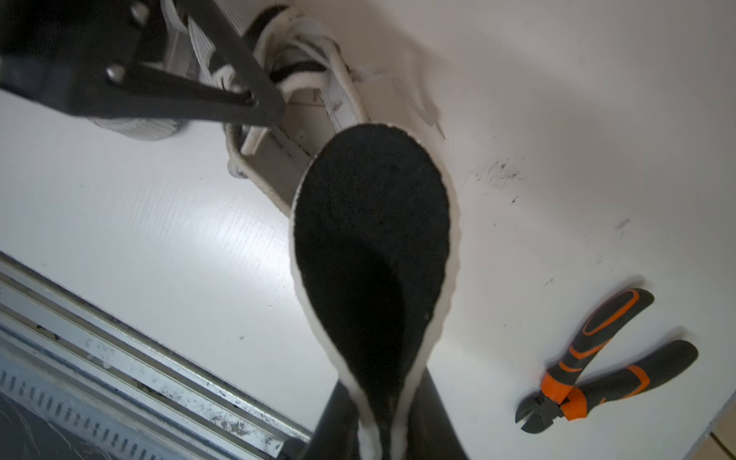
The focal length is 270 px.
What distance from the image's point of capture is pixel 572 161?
0.756ft

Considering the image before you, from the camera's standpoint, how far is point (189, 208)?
264 mm

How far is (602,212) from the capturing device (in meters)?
0.234

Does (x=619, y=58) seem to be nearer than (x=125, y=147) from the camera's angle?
Yes

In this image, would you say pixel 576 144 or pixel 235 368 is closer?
pixel 576 144

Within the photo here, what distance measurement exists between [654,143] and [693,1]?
0.352ft

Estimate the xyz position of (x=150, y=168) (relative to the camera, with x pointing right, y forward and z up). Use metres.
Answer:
(-0.204, 0.261, 0.055)

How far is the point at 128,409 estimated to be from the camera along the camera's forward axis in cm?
29.5

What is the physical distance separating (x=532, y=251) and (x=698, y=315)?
15.9 cm

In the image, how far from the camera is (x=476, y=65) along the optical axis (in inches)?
8.88

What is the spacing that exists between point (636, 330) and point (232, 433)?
405mm

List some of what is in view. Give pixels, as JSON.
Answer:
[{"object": "held shoe", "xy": [303, 121]}]

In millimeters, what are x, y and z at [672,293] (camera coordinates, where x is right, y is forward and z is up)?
(273, 237, -53)

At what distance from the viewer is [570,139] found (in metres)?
0.228

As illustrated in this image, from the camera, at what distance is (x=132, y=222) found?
270 millimetres

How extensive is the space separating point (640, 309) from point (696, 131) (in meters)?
0.149

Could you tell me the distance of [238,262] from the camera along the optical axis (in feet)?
0.877
